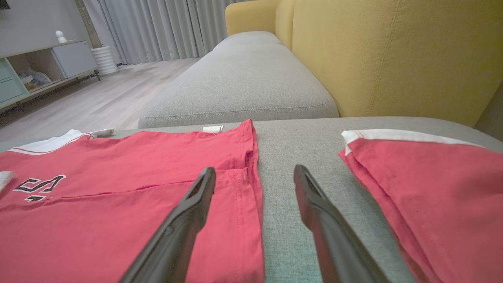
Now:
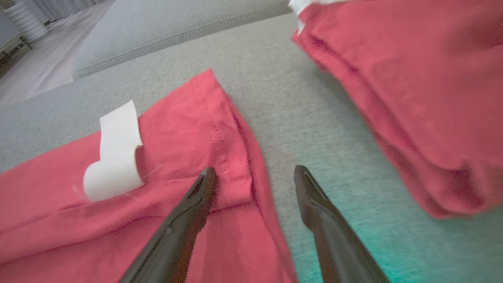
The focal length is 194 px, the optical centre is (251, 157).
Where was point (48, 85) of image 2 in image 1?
[102, 113]
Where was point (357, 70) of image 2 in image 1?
[390, 197]
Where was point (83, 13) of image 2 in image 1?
[151, 65]
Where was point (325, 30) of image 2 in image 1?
[366, 160]
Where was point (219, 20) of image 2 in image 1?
[269, 108]
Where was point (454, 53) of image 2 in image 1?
[462, 199]
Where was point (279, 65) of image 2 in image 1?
[324, 167]
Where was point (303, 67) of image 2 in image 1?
[343, 173]
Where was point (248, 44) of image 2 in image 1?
[298, 141]
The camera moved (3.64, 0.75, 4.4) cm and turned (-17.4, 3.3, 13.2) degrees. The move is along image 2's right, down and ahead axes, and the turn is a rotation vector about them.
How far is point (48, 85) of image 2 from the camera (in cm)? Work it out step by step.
In image 1: (102, 113)
Lens distortion: too large to triangulate
Depth by eye ~ 124.7 cm
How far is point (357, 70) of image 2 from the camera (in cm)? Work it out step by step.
In image 1: (390, 197)
Lens distortion: small
With the camera's turn undone = (390, 197) rotated by (17.4, -3.3, -13.2) degrees = (373, 107)
Shift in y = 107 - 70 = 37 px
Pixels from centre = 107 - 157 = -50 px
Depth = (focal length * move down - pixels from centre * move ahead) / shift = (194 * 0.75 - (-50) * 4.4) / 37 = (145.5 - (-220)) / 37 = 365.5 / 37 = 9.9 cm
